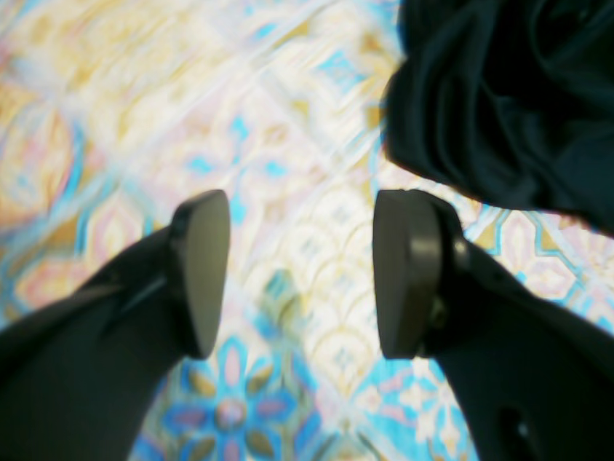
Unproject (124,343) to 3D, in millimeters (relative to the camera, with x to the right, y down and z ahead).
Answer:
(-35, 22, 75)

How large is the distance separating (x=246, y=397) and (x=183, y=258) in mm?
145

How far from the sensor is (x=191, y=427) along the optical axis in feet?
0.65

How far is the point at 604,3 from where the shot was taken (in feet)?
0.95

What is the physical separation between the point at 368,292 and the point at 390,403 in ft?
0.21

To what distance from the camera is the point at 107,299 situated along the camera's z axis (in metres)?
0.07

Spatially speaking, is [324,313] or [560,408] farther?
[324,313]

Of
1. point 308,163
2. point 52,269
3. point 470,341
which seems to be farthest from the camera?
point 308,163

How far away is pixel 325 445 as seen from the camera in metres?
0.21

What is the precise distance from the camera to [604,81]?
28.1 centimetres

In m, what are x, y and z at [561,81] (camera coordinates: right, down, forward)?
(0.179, -0.105, 0.275)

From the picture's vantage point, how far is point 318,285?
8.81 inches

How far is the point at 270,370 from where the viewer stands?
21.0 centimetres

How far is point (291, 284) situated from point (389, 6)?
19.5 centimetres

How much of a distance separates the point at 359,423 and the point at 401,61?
22.4 centimetres

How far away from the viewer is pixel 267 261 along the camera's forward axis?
8.67 inches

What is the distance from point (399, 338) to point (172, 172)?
167 mm

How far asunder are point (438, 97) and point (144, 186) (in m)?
0.19

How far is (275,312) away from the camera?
21.6 centimetres

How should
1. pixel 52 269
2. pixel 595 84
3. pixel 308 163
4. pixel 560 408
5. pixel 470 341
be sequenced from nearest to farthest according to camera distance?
pixel 560 408 → pixel 470 341 → pixel 52 269 → pixel 308 163 → pixel 595 84

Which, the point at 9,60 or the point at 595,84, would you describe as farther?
the point at 595,84

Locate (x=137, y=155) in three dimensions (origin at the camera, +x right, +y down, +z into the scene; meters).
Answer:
(-0.091, -0.040, 0.215)
